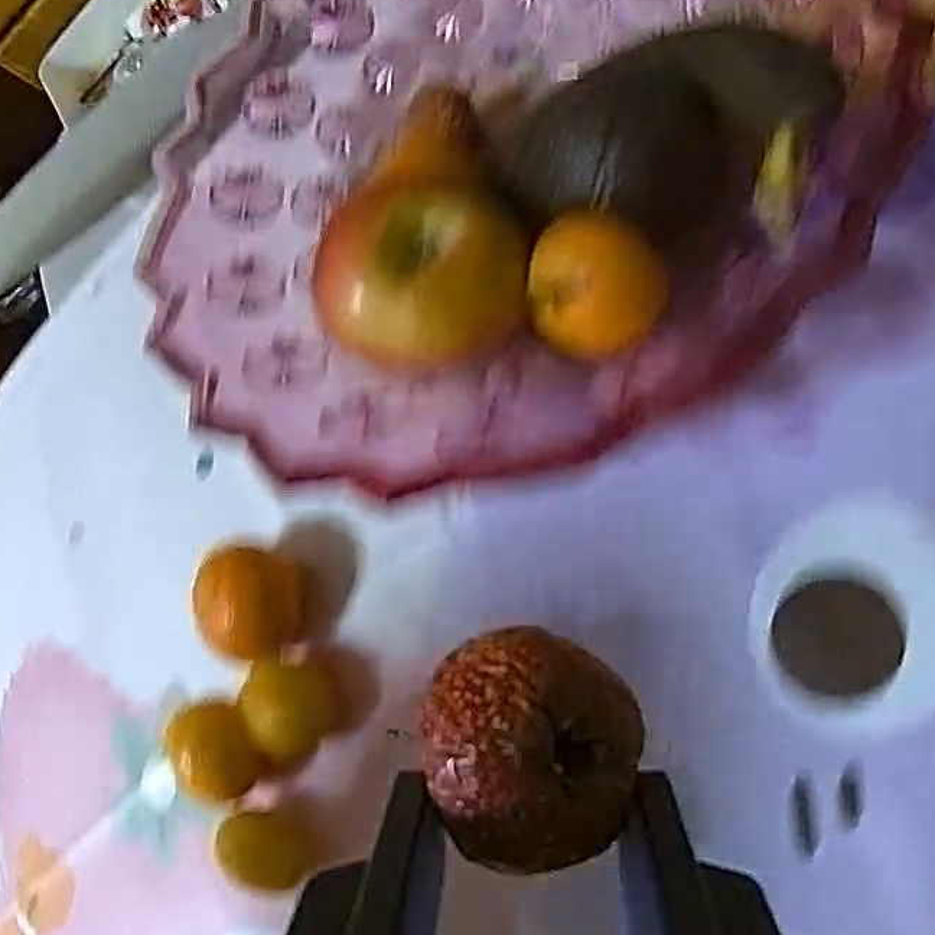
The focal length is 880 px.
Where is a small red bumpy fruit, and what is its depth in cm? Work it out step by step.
Location: (528, 762)
Endpoints: (516, 626), (551, 871)
Size in the image = √((551 - 516)² + (871 - 626)²) = 247 px
True size ≈ 3.3 cm
Distance = focal length × true size / size in the image = 880 × 3.3 / 247 = 11.8 cm
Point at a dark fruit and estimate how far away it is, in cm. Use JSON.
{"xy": [642, 127], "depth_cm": 24.0}
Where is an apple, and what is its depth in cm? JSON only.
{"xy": [414, 270], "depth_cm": 23.9}
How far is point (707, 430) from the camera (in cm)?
27.3
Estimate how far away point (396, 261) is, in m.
0.239
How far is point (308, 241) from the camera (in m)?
0.319
